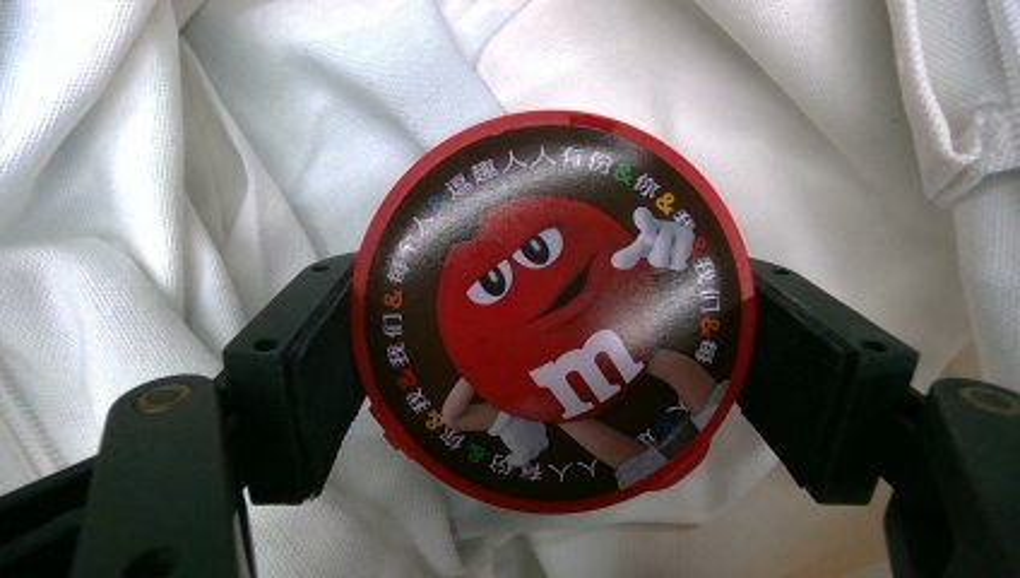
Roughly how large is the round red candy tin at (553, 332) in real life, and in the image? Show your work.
Actual size ≈ 6.4 cm
Edge pixels: (553, 111), (553, 511)
Size in pixels = 511 - 111 = 400 px
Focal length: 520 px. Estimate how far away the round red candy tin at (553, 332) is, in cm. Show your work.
Depth = focal length * actual size / size in pixels = 520 * 6.4 / 400 = 8.3 cm
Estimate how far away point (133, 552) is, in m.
0.046
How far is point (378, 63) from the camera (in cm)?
15.7
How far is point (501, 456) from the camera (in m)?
0.085
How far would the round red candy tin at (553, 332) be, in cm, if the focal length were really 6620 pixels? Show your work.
Depth = focal length * actual size / size in pixels = 6620 * 6.4 / 400 = 105.9 cm
